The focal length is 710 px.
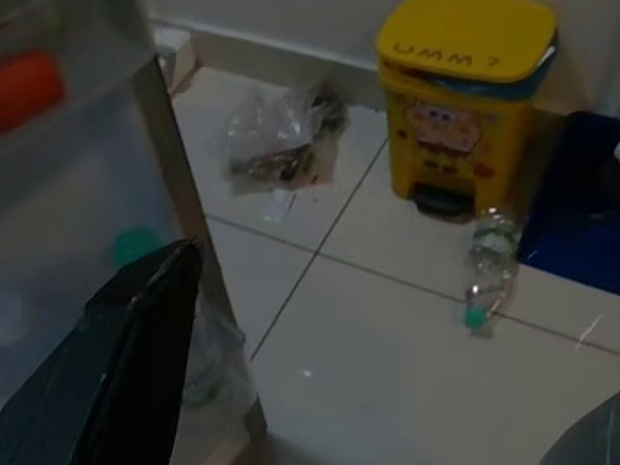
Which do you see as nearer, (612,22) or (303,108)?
(612,22)

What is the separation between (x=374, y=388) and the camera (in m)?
0.952

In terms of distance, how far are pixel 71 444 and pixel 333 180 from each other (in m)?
1.124

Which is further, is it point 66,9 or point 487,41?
point 487,41

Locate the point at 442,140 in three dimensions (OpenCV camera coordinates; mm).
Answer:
(197, -137, 1015)

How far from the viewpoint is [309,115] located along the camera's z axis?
1160 mm

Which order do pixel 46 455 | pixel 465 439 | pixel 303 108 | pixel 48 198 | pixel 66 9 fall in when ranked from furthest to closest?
pixel 303 108, pixel 465 439, pixel 48 198, pixel 66 9, pixel 46 455

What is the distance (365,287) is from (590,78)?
0.478 meters

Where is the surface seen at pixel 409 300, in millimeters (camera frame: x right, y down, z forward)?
(147, 98, 1030)

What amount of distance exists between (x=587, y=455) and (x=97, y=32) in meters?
0.324

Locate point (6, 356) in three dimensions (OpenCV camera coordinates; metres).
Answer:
(-0.183, 0.074, 0.442)

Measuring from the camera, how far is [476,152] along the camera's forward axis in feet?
3.309

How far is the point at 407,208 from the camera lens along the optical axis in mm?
1140

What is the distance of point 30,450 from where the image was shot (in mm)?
70

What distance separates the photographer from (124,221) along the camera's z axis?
0.465 meters

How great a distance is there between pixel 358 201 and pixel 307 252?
0.131m

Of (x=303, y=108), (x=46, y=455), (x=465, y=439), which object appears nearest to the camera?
(x=46, y=455)

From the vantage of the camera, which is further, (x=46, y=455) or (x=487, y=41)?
(x=487, y=41)

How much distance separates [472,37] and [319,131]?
1.171 ft

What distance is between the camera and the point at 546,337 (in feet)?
3.177

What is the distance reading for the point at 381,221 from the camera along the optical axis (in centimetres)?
112.9

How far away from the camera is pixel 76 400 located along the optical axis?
0.243ft

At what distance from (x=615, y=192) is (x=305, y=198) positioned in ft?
1.630
